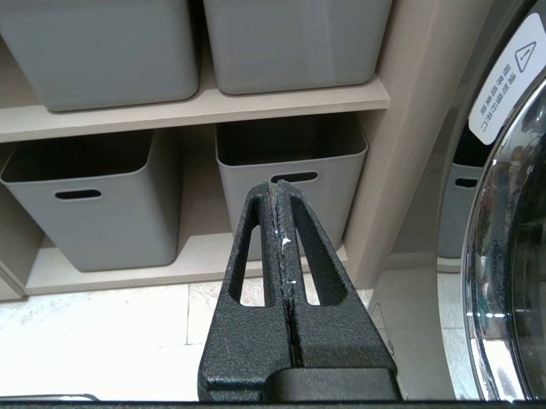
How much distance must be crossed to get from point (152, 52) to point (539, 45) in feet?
1.309

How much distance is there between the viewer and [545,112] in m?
0.282

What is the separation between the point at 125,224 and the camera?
0.678 meters

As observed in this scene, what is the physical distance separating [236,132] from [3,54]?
46.9cm

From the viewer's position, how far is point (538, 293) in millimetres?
347

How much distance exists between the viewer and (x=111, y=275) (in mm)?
796

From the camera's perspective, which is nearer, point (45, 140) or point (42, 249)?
point (45, 140)

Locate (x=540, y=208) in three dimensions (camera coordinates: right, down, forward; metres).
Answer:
(0.223, 0.004, 0.325)

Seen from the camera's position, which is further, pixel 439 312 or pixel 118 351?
pixel 118 351

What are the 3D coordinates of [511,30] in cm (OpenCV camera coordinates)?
(18.8, -13.8, 30.5)

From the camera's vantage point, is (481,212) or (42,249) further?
(42,249)

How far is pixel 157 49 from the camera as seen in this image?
45.9 centimetres

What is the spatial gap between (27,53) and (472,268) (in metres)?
0.566

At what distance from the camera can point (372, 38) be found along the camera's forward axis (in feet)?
1.614

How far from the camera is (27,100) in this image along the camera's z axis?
53.4 centimetres

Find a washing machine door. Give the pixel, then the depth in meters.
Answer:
(544,226), 0.328 meters

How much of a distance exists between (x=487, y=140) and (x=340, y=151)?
0.403 meters

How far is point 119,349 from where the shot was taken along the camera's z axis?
719 millimetres
